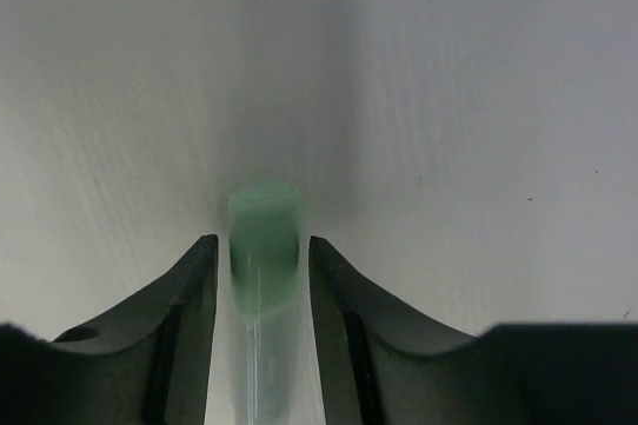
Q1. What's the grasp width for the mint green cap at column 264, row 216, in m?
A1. roughly 0.022 m

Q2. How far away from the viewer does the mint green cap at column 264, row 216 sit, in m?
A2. It's about 0.139 m away.

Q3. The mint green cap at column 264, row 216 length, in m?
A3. Maybe 0.042 m.

